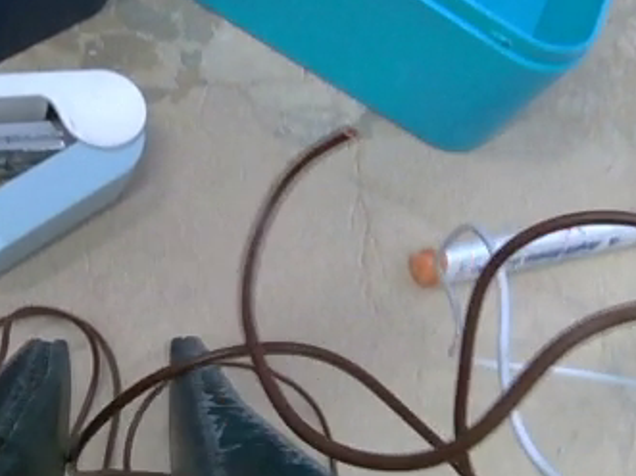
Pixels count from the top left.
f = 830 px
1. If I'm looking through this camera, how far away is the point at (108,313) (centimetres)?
23.6 centimetres
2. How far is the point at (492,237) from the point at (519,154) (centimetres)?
4.4 centimetres
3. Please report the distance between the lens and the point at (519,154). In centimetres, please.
32.6 centimetres
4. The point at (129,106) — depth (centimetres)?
23.5 centimetres
